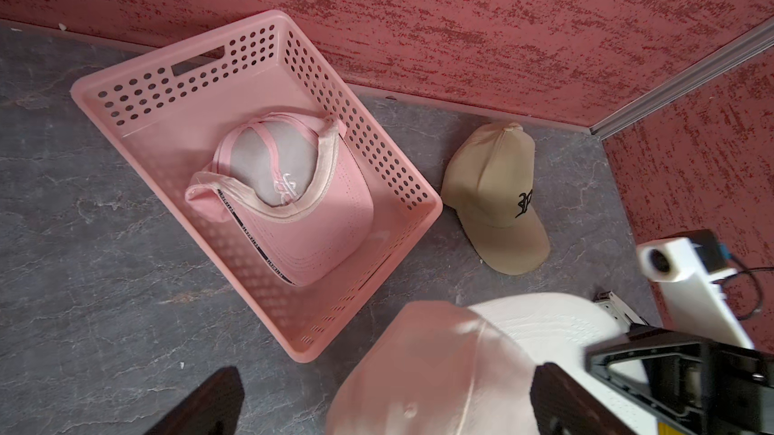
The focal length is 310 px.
[request] To get the tan cap at x=497, y=191 farther from the gripper, should someone slide it left or right in the camera image?
a) left b) right
[reply] b) right
[request] Going left to right through the image, is the pink cap at x=313, y=220 the first of the pink cap at x=313, y=220 and the tan cap at x=497, y=191 you would count?
a) no b) yes
[reply] b) yes
